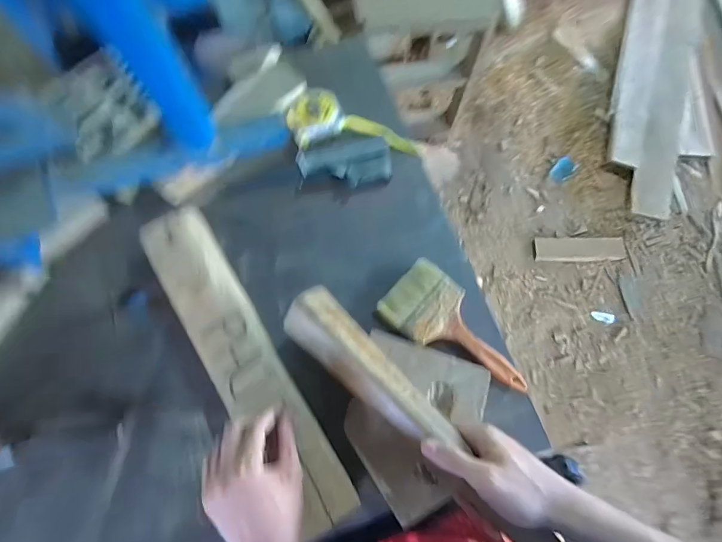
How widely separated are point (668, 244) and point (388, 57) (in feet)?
3.693

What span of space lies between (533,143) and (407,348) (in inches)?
52.12

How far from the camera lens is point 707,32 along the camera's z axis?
1.593m

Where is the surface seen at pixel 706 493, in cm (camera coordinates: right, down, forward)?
(95.7, 61.6, 111.3)

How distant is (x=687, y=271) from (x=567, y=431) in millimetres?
693

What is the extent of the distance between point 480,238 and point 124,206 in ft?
3.610

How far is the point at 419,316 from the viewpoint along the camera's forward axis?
19.13 inches

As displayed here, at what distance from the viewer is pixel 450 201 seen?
139.2 centimetres

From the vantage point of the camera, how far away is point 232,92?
1.844ft

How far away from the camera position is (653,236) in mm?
1374

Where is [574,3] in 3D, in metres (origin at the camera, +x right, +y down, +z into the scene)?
(0.863, -1.078, 1.624)

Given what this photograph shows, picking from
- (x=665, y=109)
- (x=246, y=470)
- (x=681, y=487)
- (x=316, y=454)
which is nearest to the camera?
(x=246, y=470)

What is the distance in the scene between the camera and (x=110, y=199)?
1.738ft

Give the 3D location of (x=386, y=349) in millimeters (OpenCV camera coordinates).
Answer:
(30, 91, 467)

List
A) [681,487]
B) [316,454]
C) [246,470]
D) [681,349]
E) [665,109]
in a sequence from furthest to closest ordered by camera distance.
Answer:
1. [665,109]
2. [681,349]
3. [681,487]
4. [316,454]
5. [246,470]

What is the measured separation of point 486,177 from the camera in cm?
144.9

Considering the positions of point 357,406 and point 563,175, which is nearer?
point 357,406

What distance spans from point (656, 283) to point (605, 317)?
0.746ft

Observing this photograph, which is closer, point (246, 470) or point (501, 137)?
point (246, 470)

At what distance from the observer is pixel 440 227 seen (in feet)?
1.765

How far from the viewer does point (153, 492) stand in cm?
44.1

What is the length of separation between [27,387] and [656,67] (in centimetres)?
206.6

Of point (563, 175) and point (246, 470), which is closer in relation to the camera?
point (246, 470)
